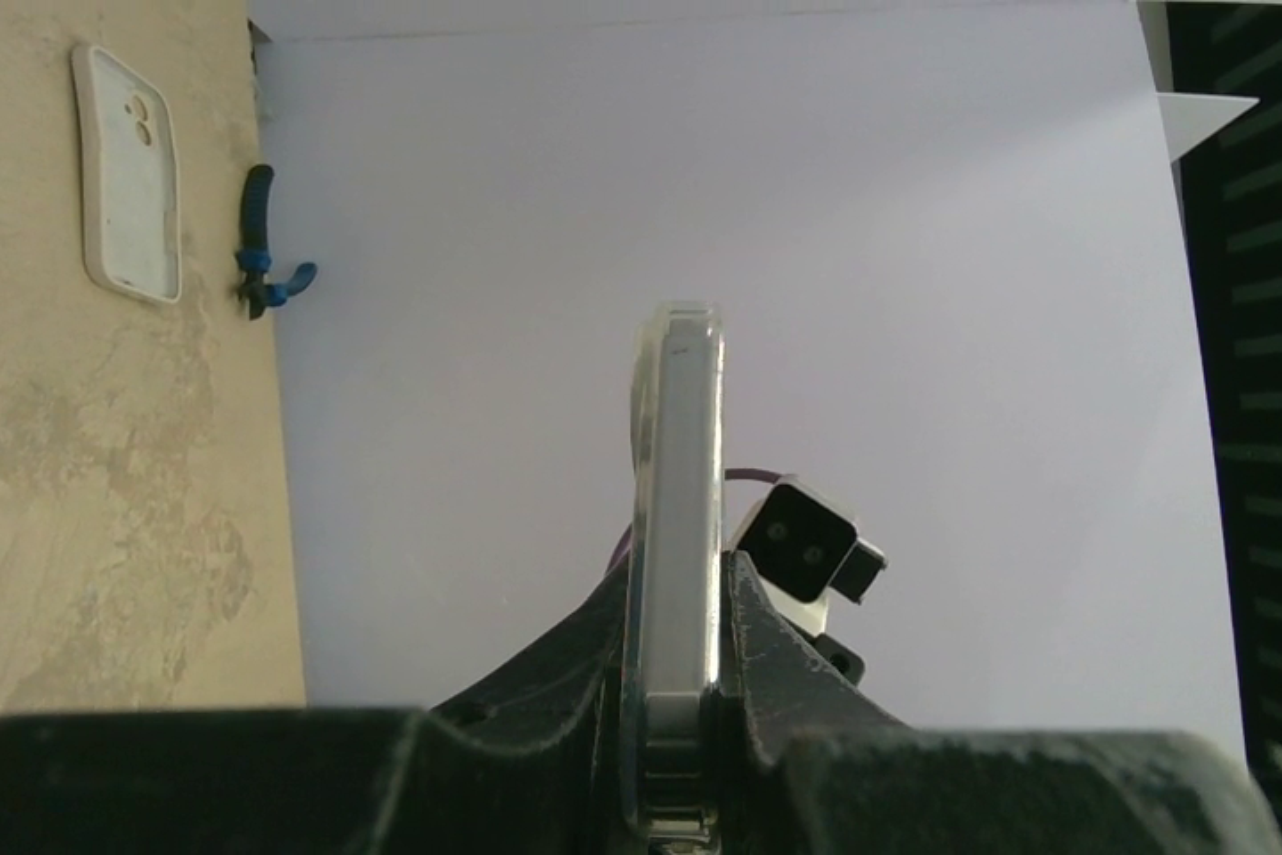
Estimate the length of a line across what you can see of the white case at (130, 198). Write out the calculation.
True span ≈ 15.4 cm
Endpoints: (121, 64), (137, 296)
Span in the image = √((137 - 121)² + (296 - 64)²) = 233 px
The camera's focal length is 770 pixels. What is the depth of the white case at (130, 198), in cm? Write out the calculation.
Depth = focal length × true span / span in the image = 770 × 15.4 / 233 = 50.9 cm
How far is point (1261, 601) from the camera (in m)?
2.37
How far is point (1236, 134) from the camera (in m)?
2.23
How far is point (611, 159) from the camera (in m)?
0.78
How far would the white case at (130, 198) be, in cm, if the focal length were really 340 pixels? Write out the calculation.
Depth = focal length × true span / span in the image = 340 × 15.4 / 233 = 22.5 cm
